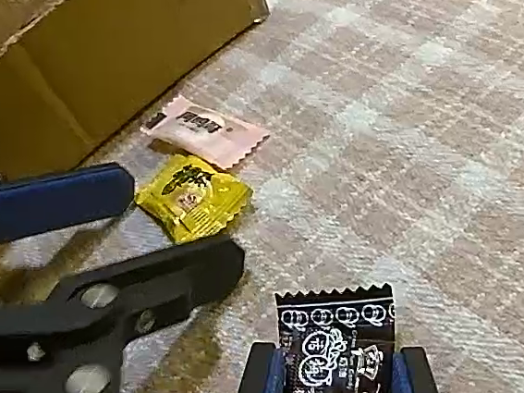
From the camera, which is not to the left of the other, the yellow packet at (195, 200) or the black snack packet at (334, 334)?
the black snack packet

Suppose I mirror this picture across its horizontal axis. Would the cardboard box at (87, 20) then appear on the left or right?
left

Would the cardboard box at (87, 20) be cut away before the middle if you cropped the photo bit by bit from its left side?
yes

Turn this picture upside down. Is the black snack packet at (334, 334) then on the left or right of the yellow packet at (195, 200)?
left

